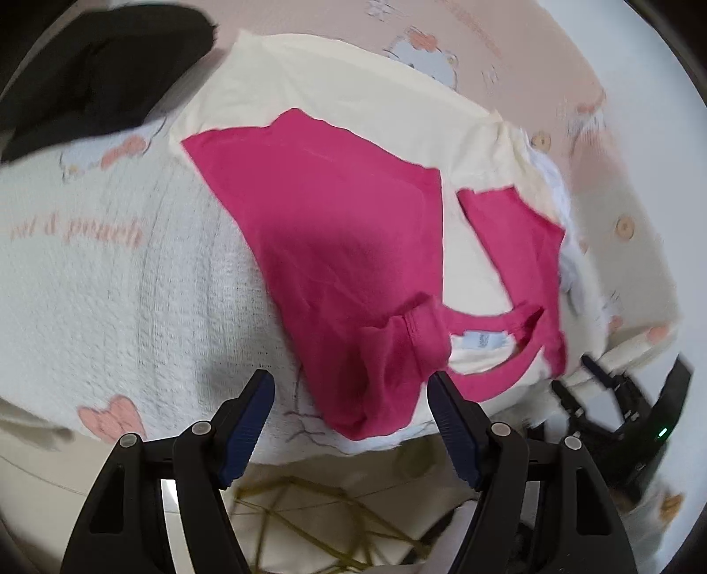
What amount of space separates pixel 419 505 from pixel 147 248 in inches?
28.62

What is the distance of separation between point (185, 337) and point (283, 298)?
67 mm

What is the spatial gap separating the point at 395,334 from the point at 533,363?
18.5 centimetres

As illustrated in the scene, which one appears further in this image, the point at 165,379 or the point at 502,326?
the point at 502,326

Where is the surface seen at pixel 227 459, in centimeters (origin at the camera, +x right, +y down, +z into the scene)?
(-3.5, 4.6, 6.3)

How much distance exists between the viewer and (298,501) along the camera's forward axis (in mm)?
427

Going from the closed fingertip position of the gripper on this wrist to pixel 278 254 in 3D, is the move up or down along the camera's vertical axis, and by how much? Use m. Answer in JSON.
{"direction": "up", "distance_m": 0.065}

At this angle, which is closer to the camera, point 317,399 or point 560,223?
point 317,399

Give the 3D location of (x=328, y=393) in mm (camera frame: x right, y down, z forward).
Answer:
(-14, 58, 162)

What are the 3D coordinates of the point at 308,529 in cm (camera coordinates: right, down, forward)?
(-8.7, 47.1, 40.5)

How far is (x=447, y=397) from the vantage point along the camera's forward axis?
0.300 ft

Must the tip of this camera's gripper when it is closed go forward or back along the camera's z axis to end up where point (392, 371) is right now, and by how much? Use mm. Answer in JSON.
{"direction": "forward", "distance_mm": 38}

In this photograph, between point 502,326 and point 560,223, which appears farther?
point 560,223

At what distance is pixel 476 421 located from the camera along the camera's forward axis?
76mm

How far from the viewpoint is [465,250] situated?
0.265 meters

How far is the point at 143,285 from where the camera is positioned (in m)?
0.134

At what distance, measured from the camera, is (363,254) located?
8.02 inches

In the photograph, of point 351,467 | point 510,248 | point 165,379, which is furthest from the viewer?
point 351,467

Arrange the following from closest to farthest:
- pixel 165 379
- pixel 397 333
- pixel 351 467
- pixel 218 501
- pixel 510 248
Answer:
pixel 218 501
pixel 165 379
pixel 397 333
pixel 510 248
pixel 351 467

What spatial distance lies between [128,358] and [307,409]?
0.116m

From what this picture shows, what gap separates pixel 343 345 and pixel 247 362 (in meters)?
0.062

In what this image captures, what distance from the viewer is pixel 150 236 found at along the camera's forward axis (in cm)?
14.3

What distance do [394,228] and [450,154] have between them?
21.1 centimetres

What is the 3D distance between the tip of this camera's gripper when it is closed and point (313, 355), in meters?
0.042

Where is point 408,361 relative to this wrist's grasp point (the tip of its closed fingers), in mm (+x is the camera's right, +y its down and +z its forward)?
(39, 6, 45)

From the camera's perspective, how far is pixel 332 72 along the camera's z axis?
29.9 centimetres

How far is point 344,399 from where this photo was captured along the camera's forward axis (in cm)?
16.4
